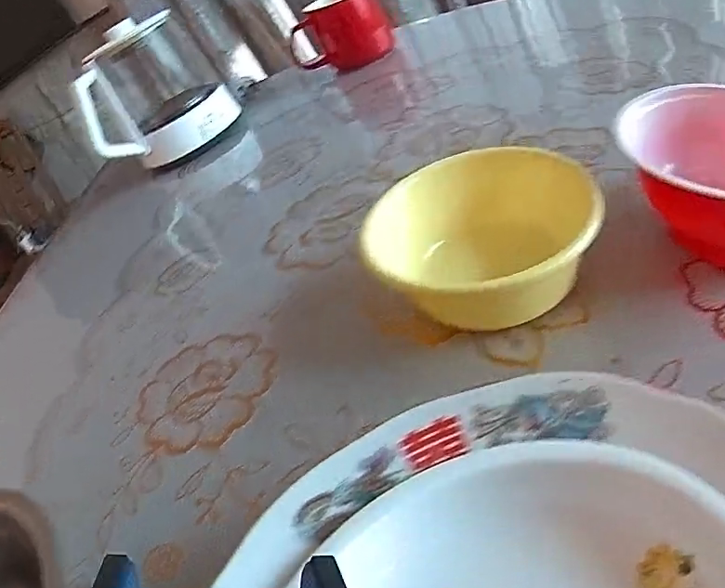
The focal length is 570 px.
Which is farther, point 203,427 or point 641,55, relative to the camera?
point 641,55

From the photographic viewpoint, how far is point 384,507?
0.523 feet

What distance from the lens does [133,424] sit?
0.976 ft

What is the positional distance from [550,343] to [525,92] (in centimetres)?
28.0

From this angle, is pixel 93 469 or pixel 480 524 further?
pixel 93 469

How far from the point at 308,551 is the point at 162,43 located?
1.899 ft

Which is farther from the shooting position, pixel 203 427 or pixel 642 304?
pixel 203 427

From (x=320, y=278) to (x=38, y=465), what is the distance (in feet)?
0.693

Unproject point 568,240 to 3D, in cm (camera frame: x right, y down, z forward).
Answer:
(9.7, -2.8, 25.7)

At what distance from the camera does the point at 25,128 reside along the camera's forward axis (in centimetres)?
193.9

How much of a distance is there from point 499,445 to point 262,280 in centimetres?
23.1

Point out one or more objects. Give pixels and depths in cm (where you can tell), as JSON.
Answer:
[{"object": "red bowl", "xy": [724, 178]}, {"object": "yellow bowl", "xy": [481, 244], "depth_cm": 29.7}]

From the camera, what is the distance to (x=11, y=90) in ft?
6.017

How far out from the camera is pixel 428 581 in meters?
0.152

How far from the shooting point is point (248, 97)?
2.381 ft

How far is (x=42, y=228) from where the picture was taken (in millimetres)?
2094

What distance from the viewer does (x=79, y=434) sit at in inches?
12.21

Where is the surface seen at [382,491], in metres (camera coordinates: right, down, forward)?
(0.007, 0.060, 0.169)
